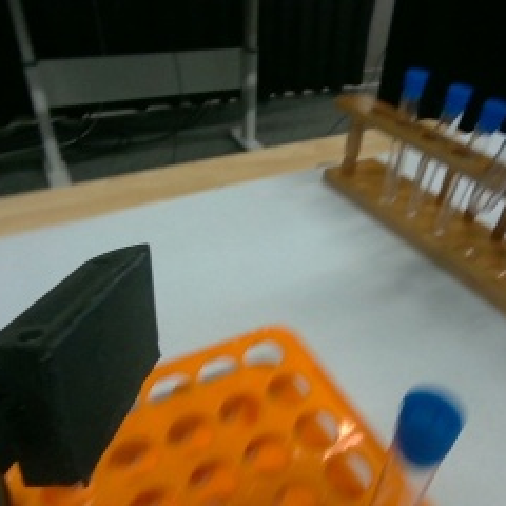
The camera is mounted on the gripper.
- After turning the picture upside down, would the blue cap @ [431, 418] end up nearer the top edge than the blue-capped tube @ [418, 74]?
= yes
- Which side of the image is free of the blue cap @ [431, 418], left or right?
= left
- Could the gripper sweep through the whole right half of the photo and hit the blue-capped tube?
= yes
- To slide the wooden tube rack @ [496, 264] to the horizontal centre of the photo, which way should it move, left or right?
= left
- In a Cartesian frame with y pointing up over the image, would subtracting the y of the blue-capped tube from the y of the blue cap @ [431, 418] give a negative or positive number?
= negative
